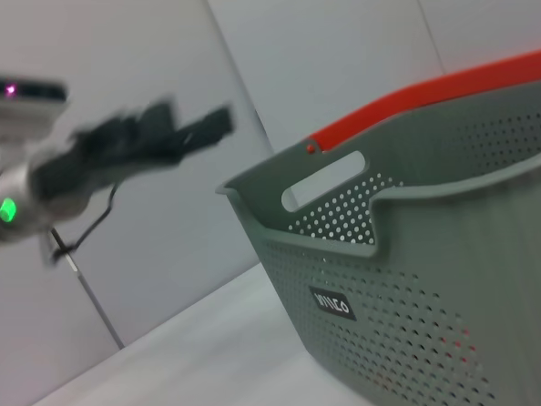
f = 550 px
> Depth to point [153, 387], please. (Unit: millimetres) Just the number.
681
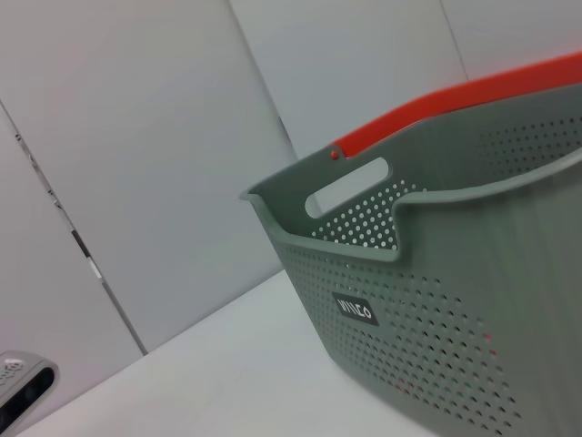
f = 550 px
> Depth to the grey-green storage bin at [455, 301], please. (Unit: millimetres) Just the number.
298
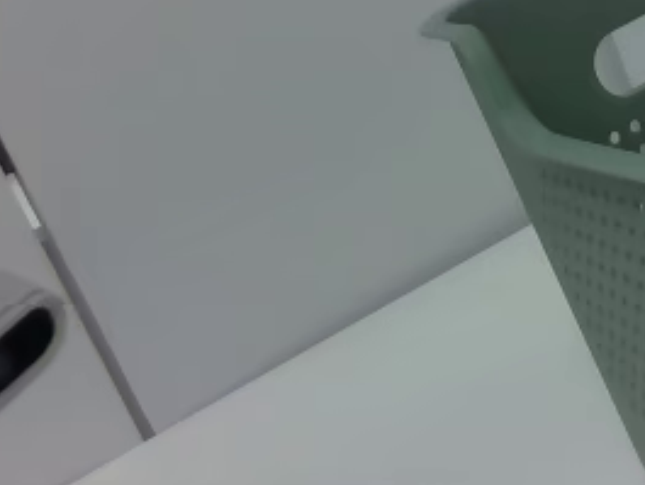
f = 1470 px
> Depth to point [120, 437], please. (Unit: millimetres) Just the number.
902
